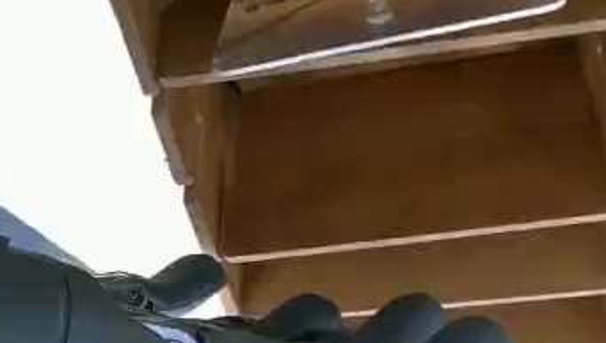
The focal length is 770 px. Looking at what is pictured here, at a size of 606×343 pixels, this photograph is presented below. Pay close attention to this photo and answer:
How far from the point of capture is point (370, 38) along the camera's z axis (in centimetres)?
11.7

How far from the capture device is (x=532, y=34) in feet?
0.50

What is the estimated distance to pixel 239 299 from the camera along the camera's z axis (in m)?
0.21

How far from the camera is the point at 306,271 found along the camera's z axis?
0.21m

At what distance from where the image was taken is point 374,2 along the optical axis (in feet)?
0.41

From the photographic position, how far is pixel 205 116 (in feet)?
0.64

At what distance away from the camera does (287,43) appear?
12.3 cm

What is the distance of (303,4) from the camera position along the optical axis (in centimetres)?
13.2
